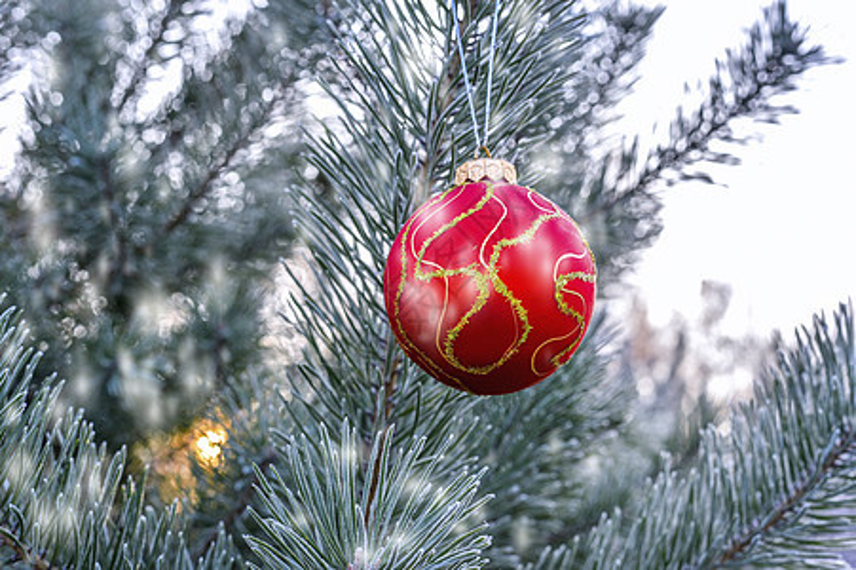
Input: More than 12 centimeters between the camera and the red christmas ornament ball @ (490, 284)?
Output: Yes
Input: Under 15 centimeters from the camera, the surface at (21, 479)?
Output: No
Input: From the camera, how far is the surface at (372, 377) (centimeters)? Round it.
Output: Approximately 32 centimeters
Input: Quick one: depth of the surface at (471, 284) (centimeters)? Round it.
Output: Approximately 28 centimeters
Input: Depth estimate for the surface at (456, 333), please. (Unit: centimeters) Round it.
Output: Approximately 28 centimeters
